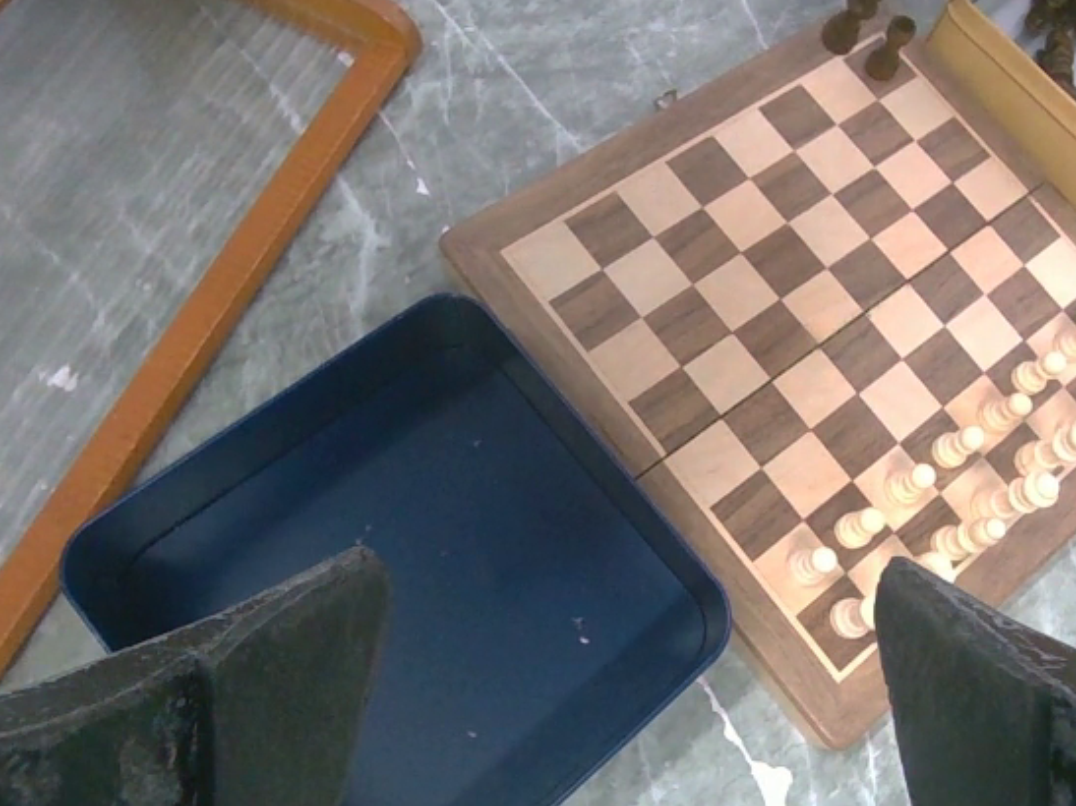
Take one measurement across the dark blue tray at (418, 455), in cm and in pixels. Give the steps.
Real size ≈ 19.6 cm
Opposite edges: (256, 412), (556, 804)
Size in pixels = √((556 - 256)² + (804 - 412)²) = 494 px
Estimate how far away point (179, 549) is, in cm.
35.2
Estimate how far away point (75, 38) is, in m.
0.408
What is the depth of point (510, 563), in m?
0.373
